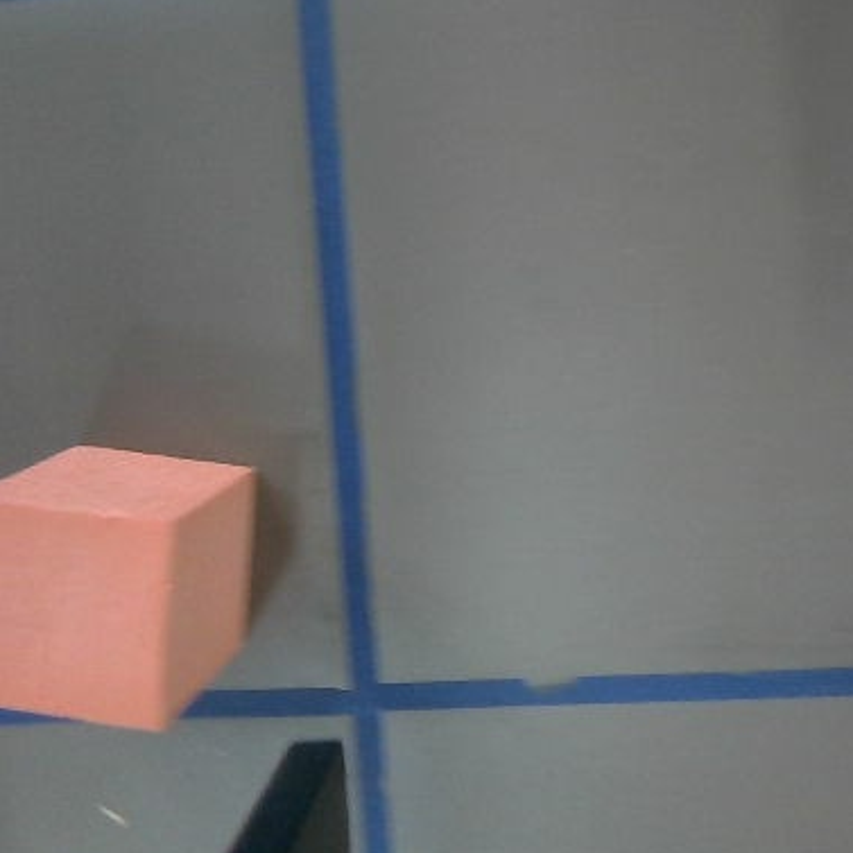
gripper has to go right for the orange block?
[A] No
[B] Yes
A
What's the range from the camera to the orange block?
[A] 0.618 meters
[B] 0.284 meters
B
